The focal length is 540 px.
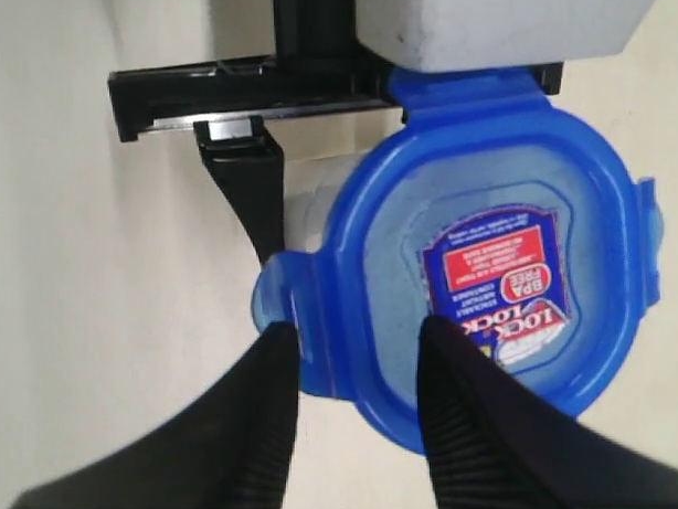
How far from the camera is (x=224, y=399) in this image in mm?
83

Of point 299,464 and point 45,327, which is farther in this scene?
point 299,464

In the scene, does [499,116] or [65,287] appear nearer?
[499,116]

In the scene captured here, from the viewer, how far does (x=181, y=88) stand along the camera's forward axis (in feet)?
0.57

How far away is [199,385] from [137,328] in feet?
0.14

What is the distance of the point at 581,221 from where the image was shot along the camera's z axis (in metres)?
0.14

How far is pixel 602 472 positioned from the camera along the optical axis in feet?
0.20

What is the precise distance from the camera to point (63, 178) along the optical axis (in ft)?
0.82

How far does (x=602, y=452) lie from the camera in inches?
2.65

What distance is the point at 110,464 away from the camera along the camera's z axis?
0.211 ft

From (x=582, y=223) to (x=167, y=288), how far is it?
200 mm

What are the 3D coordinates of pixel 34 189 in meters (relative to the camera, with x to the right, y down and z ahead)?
(-0.138, -0.030, 0.248)

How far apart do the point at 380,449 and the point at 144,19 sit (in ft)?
0.86

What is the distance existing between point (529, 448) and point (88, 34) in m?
0.25

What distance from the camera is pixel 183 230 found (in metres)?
0.27

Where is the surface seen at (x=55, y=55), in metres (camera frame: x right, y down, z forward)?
(-0.126, -0.088, 0.241)

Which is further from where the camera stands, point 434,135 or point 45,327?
point 45,327
